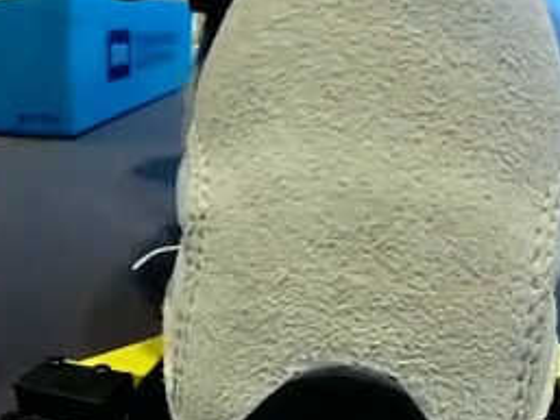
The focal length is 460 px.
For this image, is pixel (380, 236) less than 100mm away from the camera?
yes
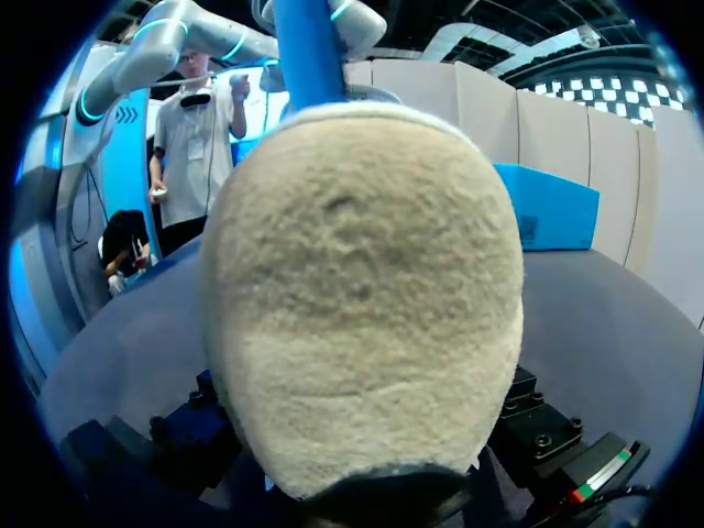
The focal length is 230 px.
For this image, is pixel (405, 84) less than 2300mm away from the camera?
yes
